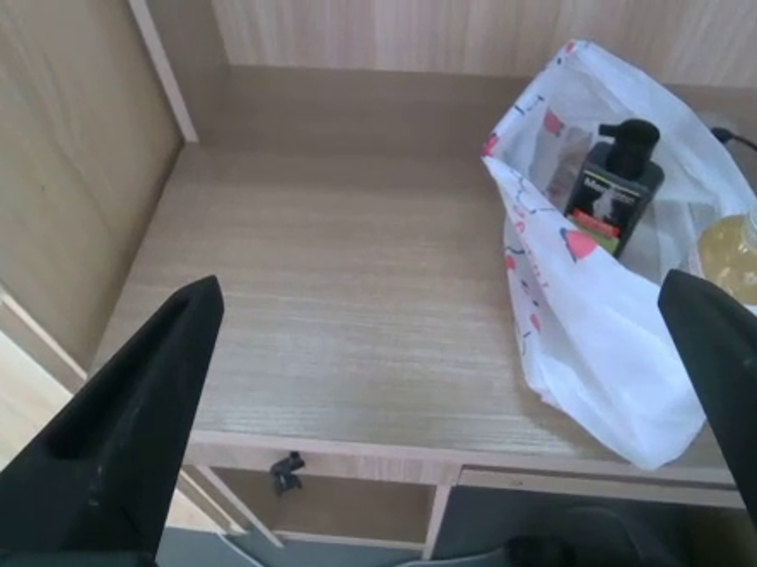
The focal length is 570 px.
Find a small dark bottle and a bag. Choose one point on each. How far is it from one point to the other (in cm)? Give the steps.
Small dark bottle: pixel (619, 178), depth ≈ 44.9 cm
Bag: pixel (604, 373), depth ≈ 38.2 cm
Gap across the image ≈ 15.3 cm
Depth gap = 44.9 − 38.2 = 6.7 cm
Total distance = √(gap across the image² + depth gap²) = √(15.3² + 6.7²) = 16.7 cm
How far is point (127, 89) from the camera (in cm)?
51.6
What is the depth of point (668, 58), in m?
0.636
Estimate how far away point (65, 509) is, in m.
0.074
